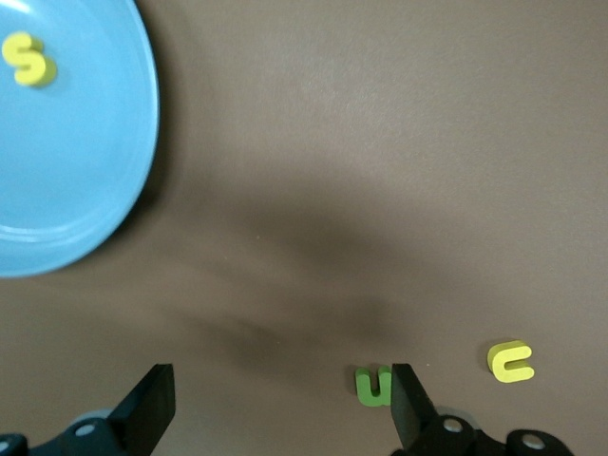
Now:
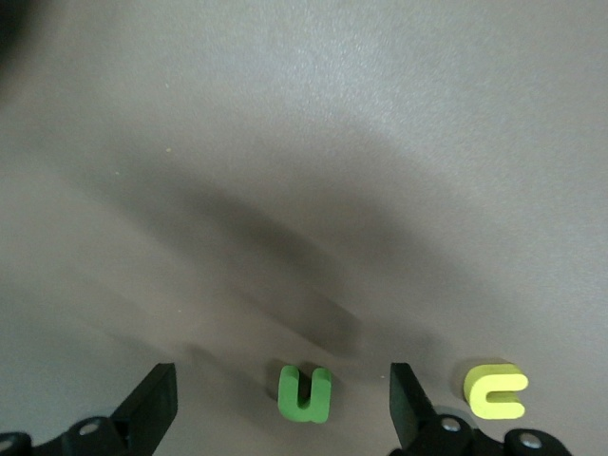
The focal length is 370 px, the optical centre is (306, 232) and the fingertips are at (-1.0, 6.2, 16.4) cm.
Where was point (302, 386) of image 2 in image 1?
[373, 381]
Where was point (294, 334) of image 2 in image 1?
[360, 345]
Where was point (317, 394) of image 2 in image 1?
[384, 384]
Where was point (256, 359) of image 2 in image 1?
[336, 367]
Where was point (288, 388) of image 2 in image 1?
[362, 384]
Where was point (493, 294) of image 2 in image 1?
[494, 292]
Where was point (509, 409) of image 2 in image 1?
[523, 373]
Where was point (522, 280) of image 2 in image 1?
[512, 276]
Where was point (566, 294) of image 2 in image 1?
[547, 283]
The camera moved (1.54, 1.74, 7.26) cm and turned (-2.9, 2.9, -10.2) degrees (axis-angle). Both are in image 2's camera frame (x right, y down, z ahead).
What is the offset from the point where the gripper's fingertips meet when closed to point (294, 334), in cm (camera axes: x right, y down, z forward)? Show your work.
Match in image 1: (360, 345)
Lens distortion: small
Corrected for the turn = (360, 345) rotated by (2.9, -2.9, 10.2) degrees = (322, 330)
Parallax in x = 322 - 294 = 28 px
Pixels from centre = 322 - 306 = 16 px
Depth = (focal length · move right - pixels from centre · move ahead) / parallax = (370 · 1.54 - 16 · 7.26) / 28 = (569.8 - 116.16) / 28 = 453.64 / 28 = 16.2 cm
Right of the camera = (x - centre x) · depth / focal length = (294 - 306) · 16.2 / 370 = -0.5 cm
Down from the camera = (y - centre y) · depth / focal length = (334 - 232) · 16.2 / 370 = 4.5 cm
Offset = (right, down, depth) - fingertips = (-0.5, 4.5, 16.2) - (-1.0, 6.2, 16.4) = (0.5, -1.7, -0.2) cm
Would closing now pinch that exact spot? maybe
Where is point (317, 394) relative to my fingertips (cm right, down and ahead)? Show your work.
Match in image 1: (384, 384)
Lens distortion: small
Corrected for the turn = (384, 384) rotated by (2.9, -2.9, 10.2) degrees = (338, 371)
Parallax in y = 371 - 394 = -23 px
Pixels from centre = 371 - 232 = 139 px
Depth = (focal length · move down - pixels from centre · move ahead) / parallax = (370 · 1.74 - 139 · 7.26) / (-23) = (643.8 - 1009.14) / (-23) = -365.34 / (-23) = 15.9 cm
Right of the camera = (x - centre x) · depth / focal length = (317 - 306) · 15.9 / 370 = 0.5 cm
Down from the camera = (y - centre y) · depth / focal length = (394 - 232) · 15.9 / 370 = 7.0 cm
Offset = (right, down, depth) - fingertips = (0.5, 7.0, 15.9) - (-1.0, 6.2, 16.4) = (1.5, 0.8, -0.5) cm
Would closing now pinch that exact spot? yes
